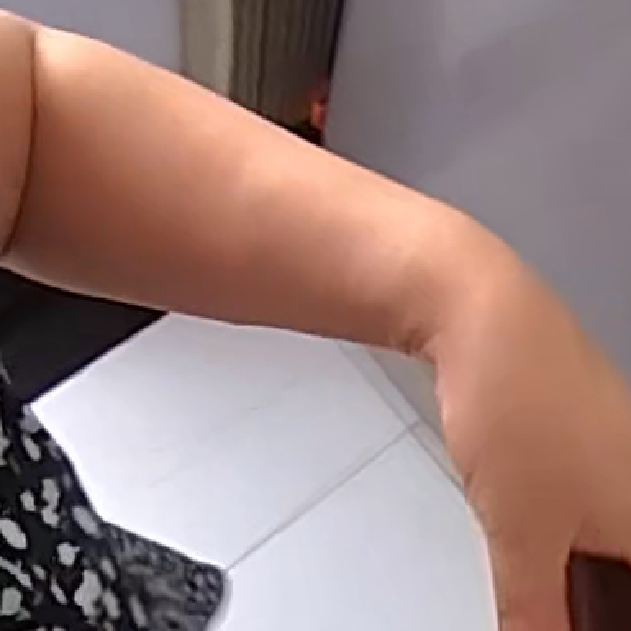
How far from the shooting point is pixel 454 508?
1437mm

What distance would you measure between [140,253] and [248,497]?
1.117 meters

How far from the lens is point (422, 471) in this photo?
146.4 centimetres

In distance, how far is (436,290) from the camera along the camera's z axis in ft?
1.145

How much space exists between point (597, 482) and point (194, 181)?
154mm

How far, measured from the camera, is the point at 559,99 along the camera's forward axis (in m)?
1.340

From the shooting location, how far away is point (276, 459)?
1498 millimetres

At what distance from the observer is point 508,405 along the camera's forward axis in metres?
0.347

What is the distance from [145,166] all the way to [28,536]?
4.82 inches

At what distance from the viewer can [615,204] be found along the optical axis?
1.375 metres

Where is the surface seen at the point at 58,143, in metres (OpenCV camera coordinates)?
(-0.089, -0.059, 0.390)

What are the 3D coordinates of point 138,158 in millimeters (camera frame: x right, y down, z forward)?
(-59, -52, 377)

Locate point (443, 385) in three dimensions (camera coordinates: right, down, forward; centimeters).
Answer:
(3.9, 2.1, 36.0)

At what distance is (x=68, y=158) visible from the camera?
389 mm

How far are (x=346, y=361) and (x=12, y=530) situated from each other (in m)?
1.204

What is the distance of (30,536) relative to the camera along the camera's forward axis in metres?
0.325
